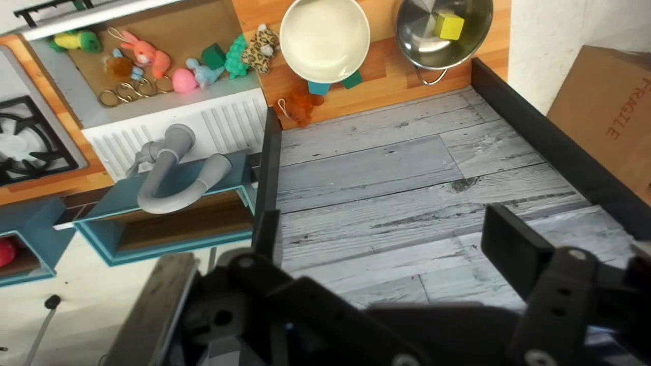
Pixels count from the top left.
How far is the spotted big-cat toy located at (260, 49) from where the picture was taken?
Answer:
53.8 cm
The surface at (444, 218) or the steel pot located at (443, 56), farther from camera?
Answer:
The steel pot located at (443, 56)
I want the one farther from the camera, the surface at (604, 261) or the surface at (273, 199).
Answer:
The surface at (273, 199)
How far does the surface at (566, 314) sit from the steel pot located at (443, 56)?
Answer:
53.0 cm
Check whether the yellow block located at (448, 26) lies at a greater depth than the surface at (626, 246).
Answer:
Yes
which is deeper the surface at (332, 156) or the surface at (566, 314)
Answer:
The surface at (332, 156)
Is the surface at (387, 36) less than 40 cm away from where the picture was taken?
Answer:
No
